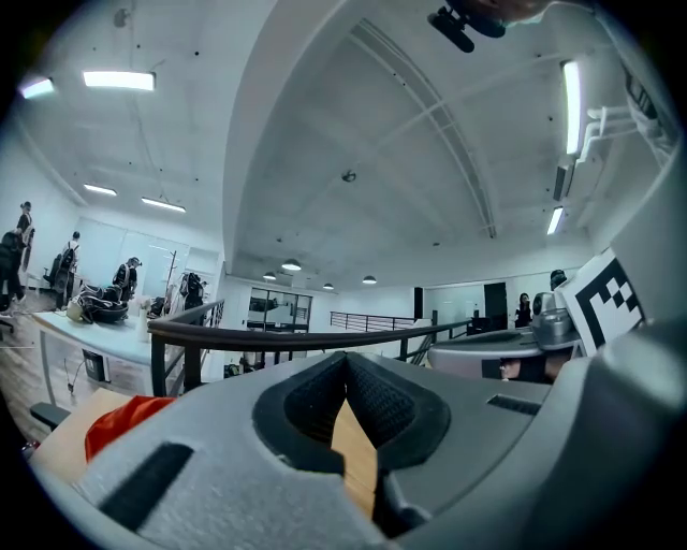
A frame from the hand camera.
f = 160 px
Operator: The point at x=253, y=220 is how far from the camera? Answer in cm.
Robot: approximately 344.9 cm
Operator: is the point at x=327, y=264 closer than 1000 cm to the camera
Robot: yes
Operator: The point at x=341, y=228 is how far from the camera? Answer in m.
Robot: approximately 3.850 m
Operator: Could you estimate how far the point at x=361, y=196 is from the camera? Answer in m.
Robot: approximately 2.898 m
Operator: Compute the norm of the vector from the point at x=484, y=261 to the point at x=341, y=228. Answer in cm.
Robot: approximately 435.6 cm
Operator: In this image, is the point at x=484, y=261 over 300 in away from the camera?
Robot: no
